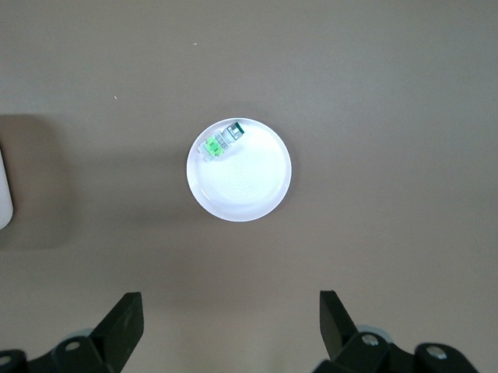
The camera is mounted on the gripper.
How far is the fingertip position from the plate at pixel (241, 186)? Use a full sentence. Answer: Measured at the fingertips, my distance to the plate at pixel (241, 186) is 15.1 inches.
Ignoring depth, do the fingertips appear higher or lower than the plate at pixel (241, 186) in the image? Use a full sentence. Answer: In the image, the fingertips appear lower than the plate at pixel (241, 186).
